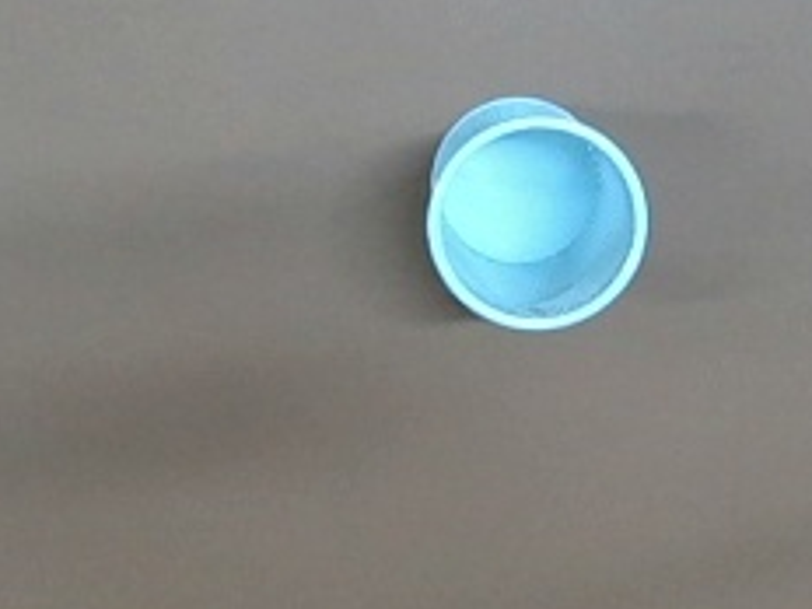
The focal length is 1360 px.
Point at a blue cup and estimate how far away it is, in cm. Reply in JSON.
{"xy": [540, 218], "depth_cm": 64.7}
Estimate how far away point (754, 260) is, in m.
0.659
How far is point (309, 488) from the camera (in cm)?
67.9
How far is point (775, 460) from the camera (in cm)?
67.5
